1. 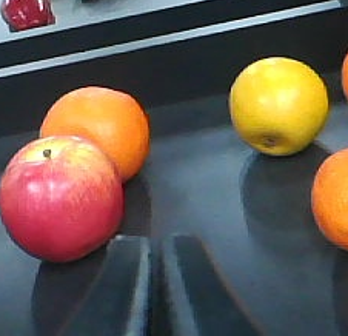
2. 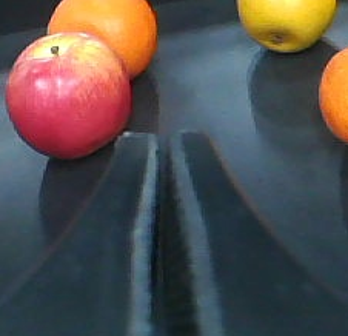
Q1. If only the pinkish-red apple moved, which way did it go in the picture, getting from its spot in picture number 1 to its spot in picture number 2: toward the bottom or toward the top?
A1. Toward the top

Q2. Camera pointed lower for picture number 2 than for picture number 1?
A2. Yes

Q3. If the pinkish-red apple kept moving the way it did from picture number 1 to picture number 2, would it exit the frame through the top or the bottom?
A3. The top

